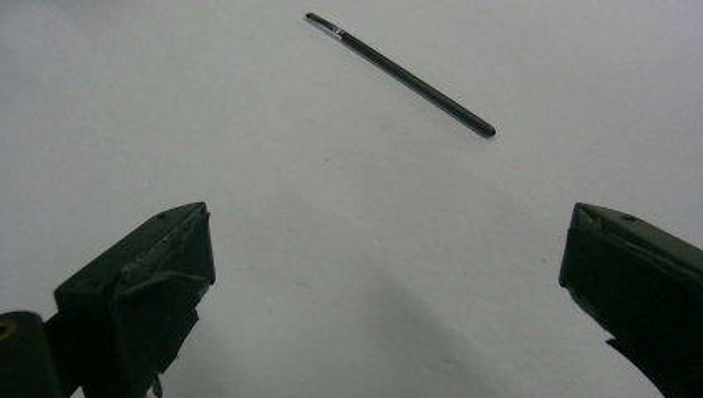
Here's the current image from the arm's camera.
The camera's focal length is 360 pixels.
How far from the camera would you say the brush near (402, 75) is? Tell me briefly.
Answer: Measured from the camera, the brush near (402, 75) is 21.8 centimeters away.
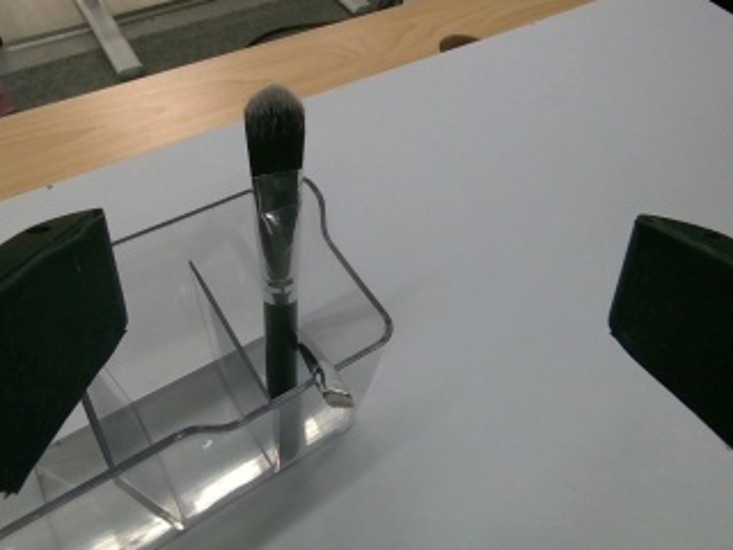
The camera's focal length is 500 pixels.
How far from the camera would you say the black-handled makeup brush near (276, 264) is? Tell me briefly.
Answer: Measured from the camera, the black-handled makeup brush near (276, 264) is 16.0 centimeters away.
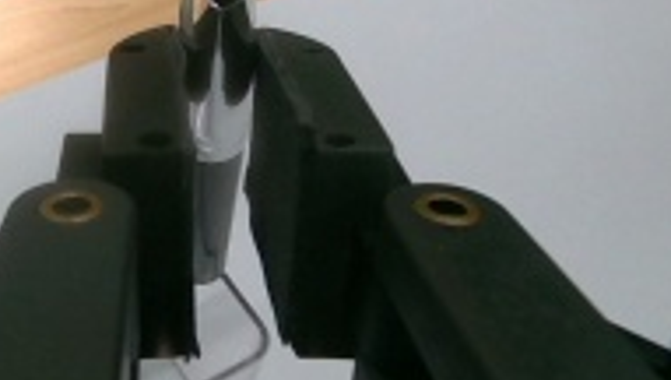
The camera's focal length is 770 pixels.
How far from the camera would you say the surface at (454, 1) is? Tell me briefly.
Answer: Measured from the camera, the surface at (454, 1) is 46.5 centimeters away.
